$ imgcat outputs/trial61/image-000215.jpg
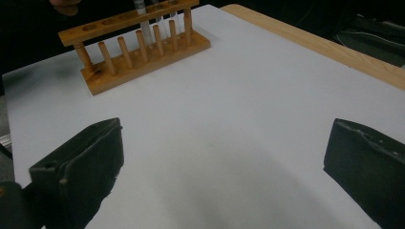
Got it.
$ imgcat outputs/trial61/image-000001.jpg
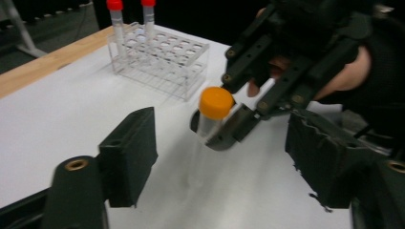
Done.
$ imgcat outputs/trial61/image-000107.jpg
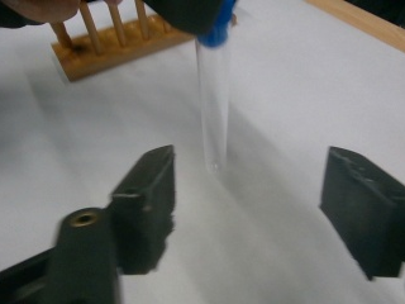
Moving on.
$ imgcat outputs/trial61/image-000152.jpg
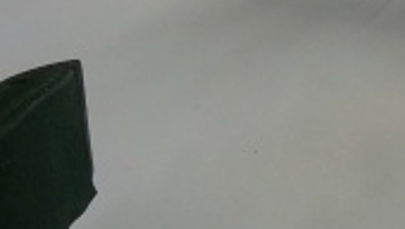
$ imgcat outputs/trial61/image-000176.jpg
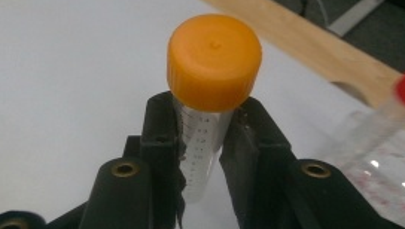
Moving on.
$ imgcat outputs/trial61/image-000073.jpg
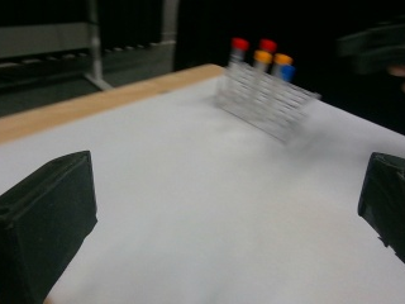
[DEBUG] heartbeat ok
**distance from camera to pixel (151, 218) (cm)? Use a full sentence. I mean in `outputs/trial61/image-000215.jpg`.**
Seen from the camera, pixel (151, 218) lies at a depth of 20.8 cm.

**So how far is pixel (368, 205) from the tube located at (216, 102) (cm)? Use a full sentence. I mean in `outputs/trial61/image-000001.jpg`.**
The actual distance between pixel (368, 205) and the tube located at (216, 102) is close to 8.7 cm.

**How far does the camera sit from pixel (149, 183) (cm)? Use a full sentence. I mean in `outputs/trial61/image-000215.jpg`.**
From the lens, pixel (149, 183) is about 23.4 cm away.

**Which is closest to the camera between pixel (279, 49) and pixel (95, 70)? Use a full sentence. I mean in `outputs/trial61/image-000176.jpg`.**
Between pixel (279, 49) and pixel (95, 70), the one more in the foreground is pixel (95, 70).

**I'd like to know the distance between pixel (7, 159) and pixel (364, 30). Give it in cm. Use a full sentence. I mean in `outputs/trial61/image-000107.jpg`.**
The estimated distance from pixel (364, 30) to pixel (7, 159) is 50.5 cm.

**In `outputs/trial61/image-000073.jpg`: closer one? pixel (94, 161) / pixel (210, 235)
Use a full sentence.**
Depth-wise, of pixel (94, 161) and pixel (210, 235), the nearer is pixel (210, 235).

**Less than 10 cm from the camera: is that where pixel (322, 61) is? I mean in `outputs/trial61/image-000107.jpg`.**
Nope.

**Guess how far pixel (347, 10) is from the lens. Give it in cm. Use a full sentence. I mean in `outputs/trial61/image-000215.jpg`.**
From the lens, pixel (347, 10) is about 140.2 cm away.

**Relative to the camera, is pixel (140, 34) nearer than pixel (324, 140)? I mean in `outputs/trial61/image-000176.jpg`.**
Nope.

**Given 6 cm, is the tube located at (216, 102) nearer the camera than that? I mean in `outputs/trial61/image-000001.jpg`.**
Nope.

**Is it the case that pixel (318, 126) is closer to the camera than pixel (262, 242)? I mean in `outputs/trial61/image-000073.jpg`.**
Nope.

